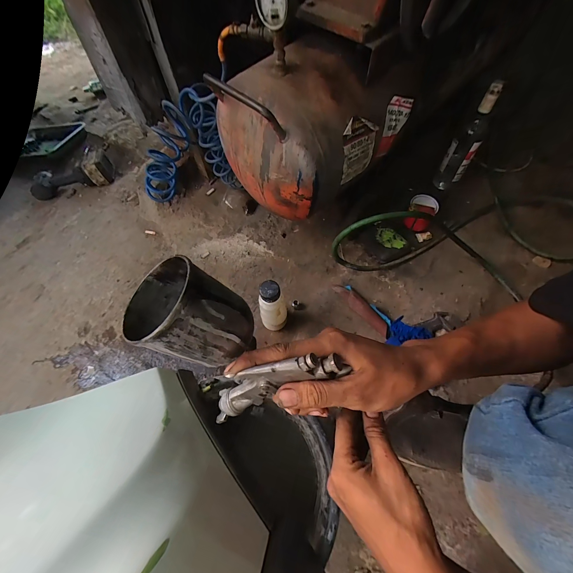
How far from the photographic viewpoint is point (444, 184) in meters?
0.832

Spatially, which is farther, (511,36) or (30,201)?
(30,201)

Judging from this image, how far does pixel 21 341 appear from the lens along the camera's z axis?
27.40 inches

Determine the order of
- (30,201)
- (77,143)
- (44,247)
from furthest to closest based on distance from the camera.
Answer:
1. (77,143)
2. (30,201)
3. (44,247)

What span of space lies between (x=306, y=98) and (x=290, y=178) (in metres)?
0.125

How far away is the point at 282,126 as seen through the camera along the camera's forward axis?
0.443 m

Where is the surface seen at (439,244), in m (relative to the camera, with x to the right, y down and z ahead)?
(0.413, -0.113, 0.734)

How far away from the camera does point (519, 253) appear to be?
2.371 feet

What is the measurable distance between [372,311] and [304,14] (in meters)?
0.610

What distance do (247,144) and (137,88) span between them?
39.2cm

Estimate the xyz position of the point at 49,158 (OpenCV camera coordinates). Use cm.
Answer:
(-96.0, -51.8, 110.2)

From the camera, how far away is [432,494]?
49.2 centimetres

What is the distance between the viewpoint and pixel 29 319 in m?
0.723

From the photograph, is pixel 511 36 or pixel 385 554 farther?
pixel 511 36

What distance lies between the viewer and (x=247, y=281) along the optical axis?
771 millimetres

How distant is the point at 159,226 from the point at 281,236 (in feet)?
1.283

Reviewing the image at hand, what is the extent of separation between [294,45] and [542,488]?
661 millimetres

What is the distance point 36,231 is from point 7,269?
0.511ft

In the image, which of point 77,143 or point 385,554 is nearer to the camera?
point 385,554

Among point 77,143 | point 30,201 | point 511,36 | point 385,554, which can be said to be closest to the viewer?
point 385,554

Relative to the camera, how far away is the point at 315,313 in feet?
2.321

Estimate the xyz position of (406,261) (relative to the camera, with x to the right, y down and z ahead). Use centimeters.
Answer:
(31.4, -6.6, 71.4)

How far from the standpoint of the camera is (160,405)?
347 mm
